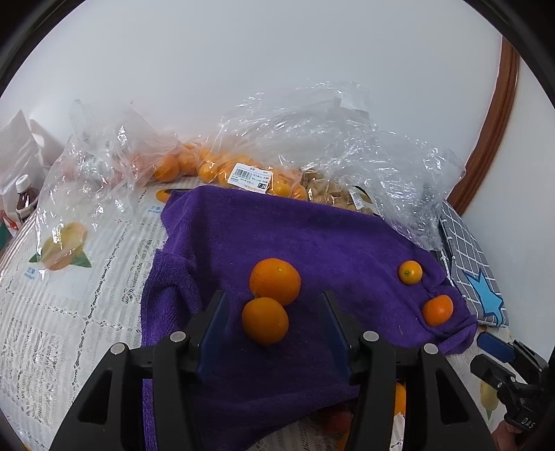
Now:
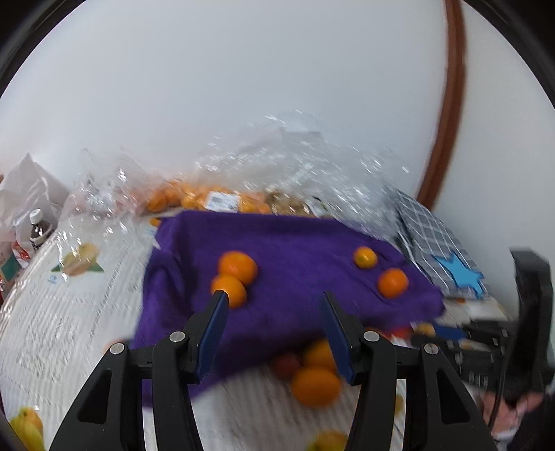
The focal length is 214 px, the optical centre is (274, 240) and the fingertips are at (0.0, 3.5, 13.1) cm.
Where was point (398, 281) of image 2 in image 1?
[444, 309]
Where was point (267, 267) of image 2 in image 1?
[305, 272]
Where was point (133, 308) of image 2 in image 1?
[128, 328]
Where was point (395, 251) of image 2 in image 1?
[439, 267]
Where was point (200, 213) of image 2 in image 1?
[221, 191]
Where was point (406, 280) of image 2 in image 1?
[452, 308]
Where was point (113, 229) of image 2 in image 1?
[106, 207]
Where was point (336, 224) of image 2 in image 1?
[380, 223]
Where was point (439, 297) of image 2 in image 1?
[475, 327]
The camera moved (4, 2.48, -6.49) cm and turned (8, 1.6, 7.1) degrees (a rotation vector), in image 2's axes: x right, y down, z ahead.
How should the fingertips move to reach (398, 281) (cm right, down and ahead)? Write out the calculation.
In image 1: (444, 309)
Lens distortion: too large to triangulate
Depth by eye ≈ 23.1 cm
Right of the camera ≈ 15.4 cm
Down from the camera ≈ 5.2 cm
From the fingertips = (right, down, depth) − fingertips = (15.4, 5.2, 23.1) − (0.0, 3.5, 13.1) = (15.4, 1.7, 10.0) cm
Between the fingers? no
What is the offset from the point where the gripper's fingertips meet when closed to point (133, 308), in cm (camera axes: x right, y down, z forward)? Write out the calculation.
In image 1: (128, 328)
Lens distortion: too large to triangulate
Depth by eye ≈ 16.9 cm
Right of the camera ≈ -13.9 cm
Down from the camera ≈ 6.7 cm
From the fingertips = (right, down, depth) − fingertips = (-13.9, 6.7, 16.9) − (0.0, 3.5, 13.1) = (-13.9, 3.2, 3.8) cm
Between the fingers? no
